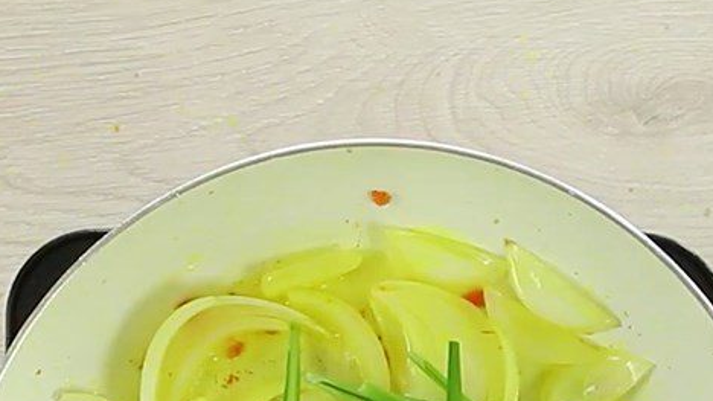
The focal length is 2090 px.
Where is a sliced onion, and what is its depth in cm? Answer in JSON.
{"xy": [180, 324], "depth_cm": 71.7}
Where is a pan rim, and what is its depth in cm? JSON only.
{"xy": [470, 156], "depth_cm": 67.5}
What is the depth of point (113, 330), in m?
0.711
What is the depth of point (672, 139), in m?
0.770
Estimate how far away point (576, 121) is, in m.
0.771
